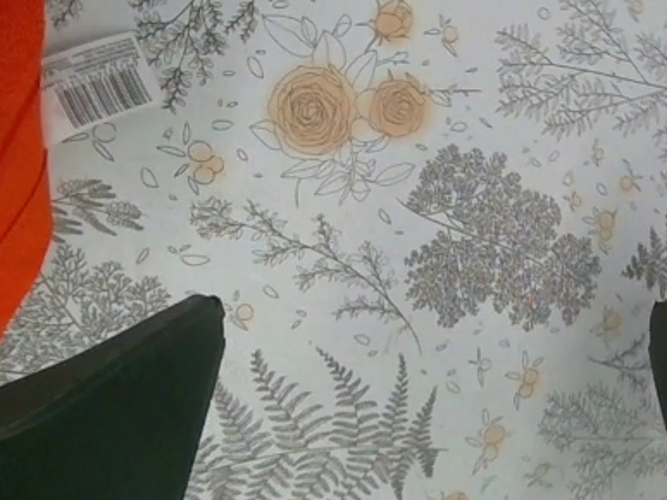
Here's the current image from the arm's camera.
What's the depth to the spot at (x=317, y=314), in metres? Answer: About 0.348 metres from the camera.
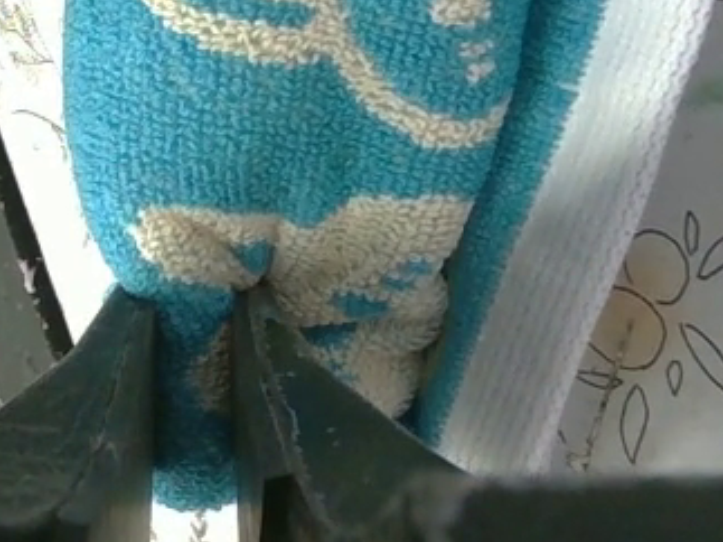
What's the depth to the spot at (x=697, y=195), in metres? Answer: About 0.132 metres from the camera.
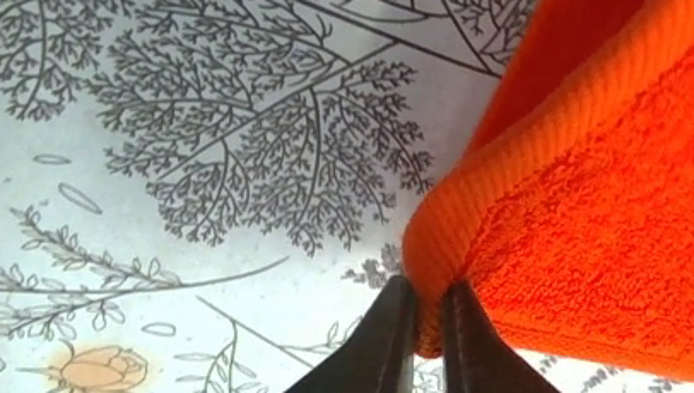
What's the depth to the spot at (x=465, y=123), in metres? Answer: About 0.139 metres from the camera.
